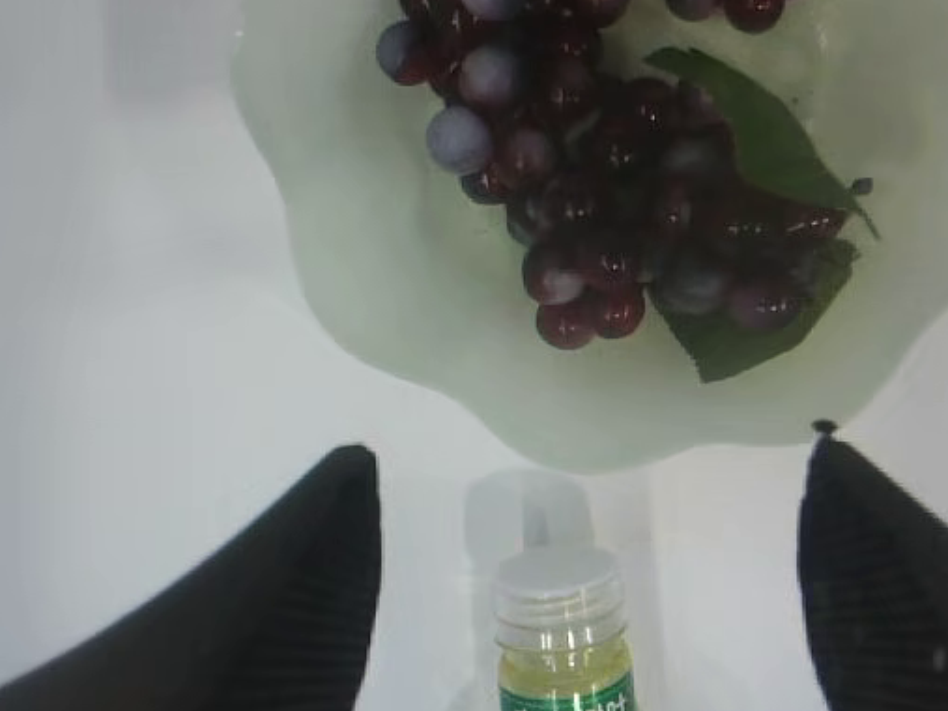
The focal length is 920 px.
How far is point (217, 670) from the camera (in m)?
0.071
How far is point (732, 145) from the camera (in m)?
0.245
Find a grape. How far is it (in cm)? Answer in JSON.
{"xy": [459, 137], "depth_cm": 24.1}
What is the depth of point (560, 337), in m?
0.267
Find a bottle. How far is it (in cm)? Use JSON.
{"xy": [567, 695], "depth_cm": 25.9}
